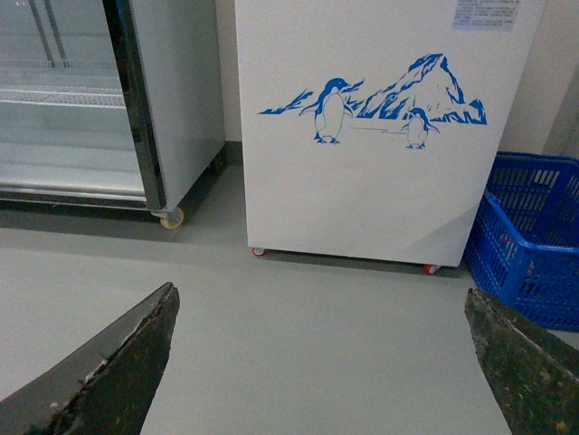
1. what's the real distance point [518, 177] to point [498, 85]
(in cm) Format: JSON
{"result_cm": 41.6}
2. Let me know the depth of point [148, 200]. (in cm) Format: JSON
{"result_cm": 85.4}
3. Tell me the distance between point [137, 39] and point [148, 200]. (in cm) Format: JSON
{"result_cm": 34.5}
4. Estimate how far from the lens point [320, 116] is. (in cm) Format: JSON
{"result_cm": 68.9}
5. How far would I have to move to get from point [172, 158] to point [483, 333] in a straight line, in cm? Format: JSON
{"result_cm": 85.7}
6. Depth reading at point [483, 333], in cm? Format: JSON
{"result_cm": 9.1}
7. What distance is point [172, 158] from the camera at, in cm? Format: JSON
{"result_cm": 86.2}
